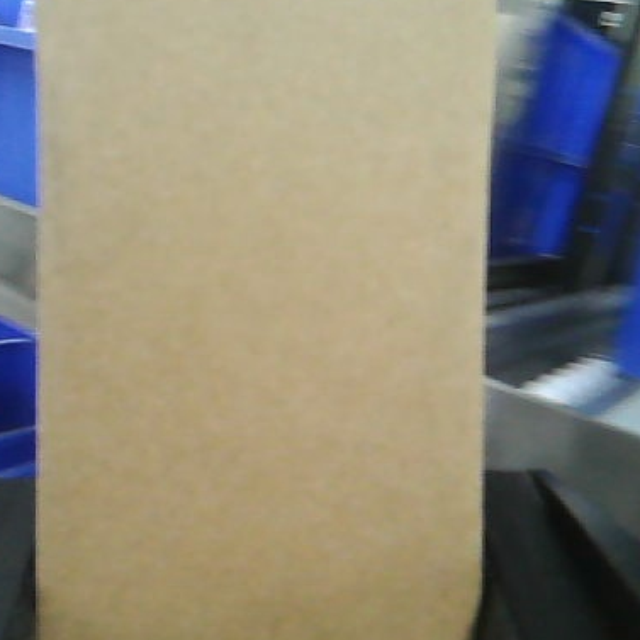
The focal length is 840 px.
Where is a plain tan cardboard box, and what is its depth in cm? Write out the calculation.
Pixel: (265, 292)
Edge pixels: (39, 327), (481, 327)
Span in pixels = 481 - 39 = 442 px
Real span ~ 5.5 cm
Depth = focal length * real span / span in pixels = 840 * 5.5 / 442 = 10.5 cm
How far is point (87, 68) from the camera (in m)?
0.10
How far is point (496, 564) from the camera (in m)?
0.10
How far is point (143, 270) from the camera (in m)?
0.10
